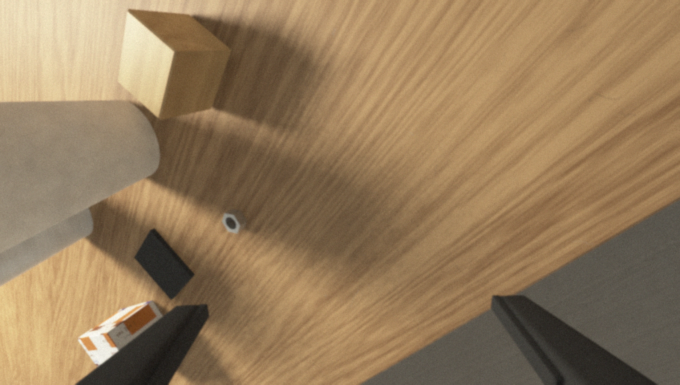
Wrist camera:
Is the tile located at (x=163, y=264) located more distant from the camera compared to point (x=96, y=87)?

yes

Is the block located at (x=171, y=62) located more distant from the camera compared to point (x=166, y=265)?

no

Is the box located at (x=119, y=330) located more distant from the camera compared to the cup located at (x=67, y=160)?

yes

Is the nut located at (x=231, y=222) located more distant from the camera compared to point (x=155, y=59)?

yes

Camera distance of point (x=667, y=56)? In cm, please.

about 9.9 centimeters

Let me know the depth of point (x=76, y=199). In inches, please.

about 7.0 inches

